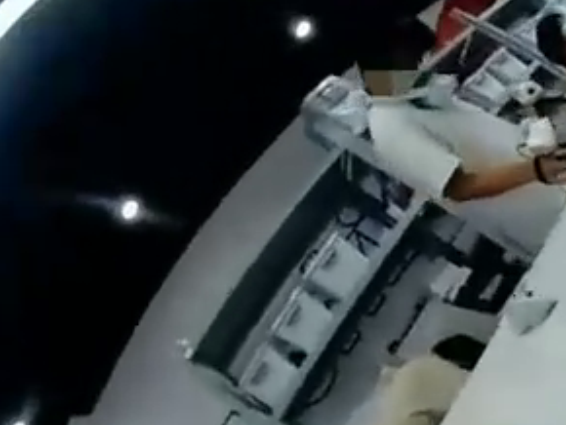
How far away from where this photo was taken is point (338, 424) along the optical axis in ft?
7.458

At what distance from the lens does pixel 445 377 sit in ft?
3.615

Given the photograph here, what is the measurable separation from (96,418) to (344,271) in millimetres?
2222

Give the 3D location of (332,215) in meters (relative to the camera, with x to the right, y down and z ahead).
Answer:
(0.355, 0.024, 2.943)

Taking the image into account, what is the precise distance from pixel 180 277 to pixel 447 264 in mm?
1897

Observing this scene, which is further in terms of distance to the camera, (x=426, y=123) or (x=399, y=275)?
(x=399, y=275)

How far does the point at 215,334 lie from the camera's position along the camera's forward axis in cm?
221.6

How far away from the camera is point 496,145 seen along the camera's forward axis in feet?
3.463

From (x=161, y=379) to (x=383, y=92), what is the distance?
2406 mm

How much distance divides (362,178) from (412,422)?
2142 millimetres

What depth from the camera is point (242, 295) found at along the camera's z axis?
7.583ft

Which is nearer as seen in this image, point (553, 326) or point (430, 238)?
point (553, 326)

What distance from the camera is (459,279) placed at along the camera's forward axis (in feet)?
7.030

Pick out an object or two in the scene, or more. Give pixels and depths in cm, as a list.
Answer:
- person (440,147): 106.4 cm

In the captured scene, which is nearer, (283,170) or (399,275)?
(399,275)

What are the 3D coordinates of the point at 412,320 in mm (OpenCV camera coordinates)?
(824, 693, 2471)

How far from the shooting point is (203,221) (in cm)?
317.3

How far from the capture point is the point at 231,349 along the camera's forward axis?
8.178ft
